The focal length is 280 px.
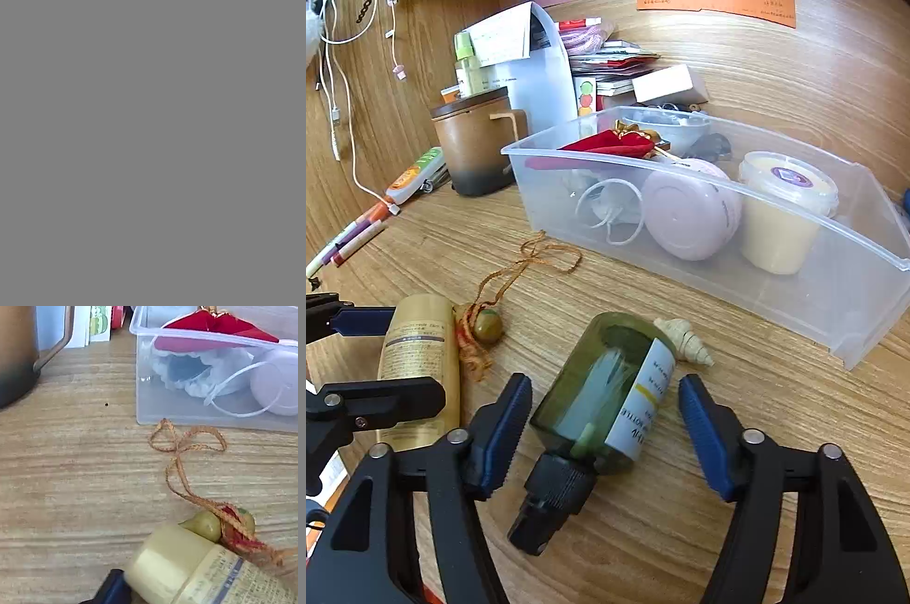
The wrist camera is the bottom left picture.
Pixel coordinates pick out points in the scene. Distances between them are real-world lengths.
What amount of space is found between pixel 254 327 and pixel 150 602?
7.76 inches

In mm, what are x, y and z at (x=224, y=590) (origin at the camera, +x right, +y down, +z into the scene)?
(27, 50, 93)

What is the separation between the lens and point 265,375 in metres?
0.168

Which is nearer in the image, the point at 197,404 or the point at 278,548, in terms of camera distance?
the point at 278,548

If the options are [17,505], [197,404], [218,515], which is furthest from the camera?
[197,404]

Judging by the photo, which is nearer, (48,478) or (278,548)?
(278,548)

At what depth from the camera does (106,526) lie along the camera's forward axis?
0.476 feet

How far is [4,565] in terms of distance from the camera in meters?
0.126

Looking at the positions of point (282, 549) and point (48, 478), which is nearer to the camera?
point (282, 549)

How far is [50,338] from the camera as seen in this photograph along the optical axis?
292mm

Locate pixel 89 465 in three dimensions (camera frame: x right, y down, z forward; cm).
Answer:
(-3.8, 0.6, 17.5)

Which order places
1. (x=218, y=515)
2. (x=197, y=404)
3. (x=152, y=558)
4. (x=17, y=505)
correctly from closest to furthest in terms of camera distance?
(x=152, y=558) → (x=218, y=515) → (x=17, y=505) → (x=197, y=404)

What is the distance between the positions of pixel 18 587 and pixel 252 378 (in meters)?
0.183

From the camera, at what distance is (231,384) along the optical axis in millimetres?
175

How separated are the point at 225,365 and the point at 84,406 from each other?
0.370ft

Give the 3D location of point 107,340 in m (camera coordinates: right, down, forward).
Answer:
(-0.055, -0.135, 0.312)

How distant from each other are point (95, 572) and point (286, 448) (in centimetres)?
15.9

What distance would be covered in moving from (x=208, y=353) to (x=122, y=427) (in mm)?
79

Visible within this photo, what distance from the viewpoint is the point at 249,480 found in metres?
0.171

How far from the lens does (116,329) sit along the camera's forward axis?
33.8 centimetres

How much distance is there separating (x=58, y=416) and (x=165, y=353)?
3.84 inches

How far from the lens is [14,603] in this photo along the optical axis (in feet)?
0.369

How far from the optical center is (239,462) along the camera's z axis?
0.182m
